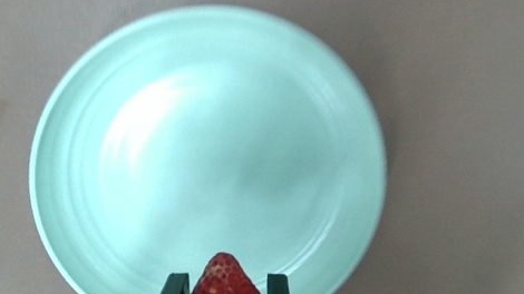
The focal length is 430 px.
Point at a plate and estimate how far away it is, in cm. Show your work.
Position in the image: (83, 197)
Opposite edges: (29, 165), (385, 158)
Apparent size = sqrt((385 - 29)^2 + (165 - 158)^2) = 356 px
Physical size ≈ 19.6 cm
Depth = focal length * physical size / apparent size = 430 * 19.6 / 356 = 23.7 cm
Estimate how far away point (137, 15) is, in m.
0.244
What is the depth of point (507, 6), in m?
0.261
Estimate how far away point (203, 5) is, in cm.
24.6
